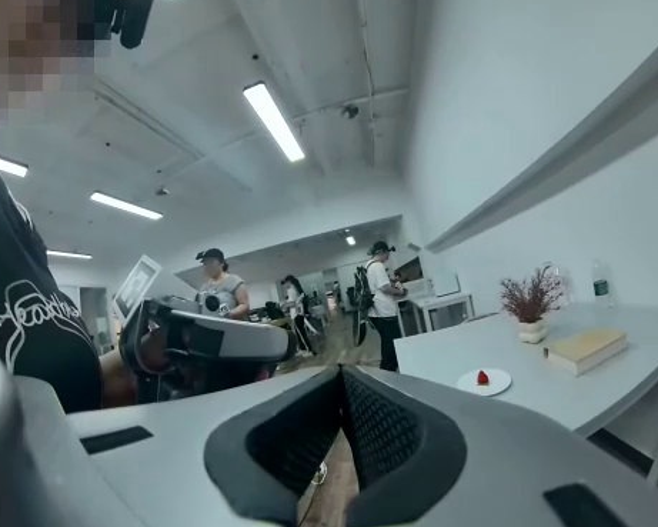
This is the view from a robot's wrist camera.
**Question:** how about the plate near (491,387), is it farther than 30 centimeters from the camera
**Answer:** yes

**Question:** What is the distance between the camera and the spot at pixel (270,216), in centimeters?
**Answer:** approximately 383.2 centimeters

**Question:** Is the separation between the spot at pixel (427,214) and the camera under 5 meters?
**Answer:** yes

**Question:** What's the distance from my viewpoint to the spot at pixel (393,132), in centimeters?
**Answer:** approximately 266.6 centimeters

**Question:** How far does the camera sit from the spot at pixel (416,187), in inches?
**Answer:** approximately 110.2 inches

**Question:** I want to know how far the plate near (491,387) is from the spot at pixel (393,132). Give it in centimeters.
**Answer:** approximately 314.9 centimeters

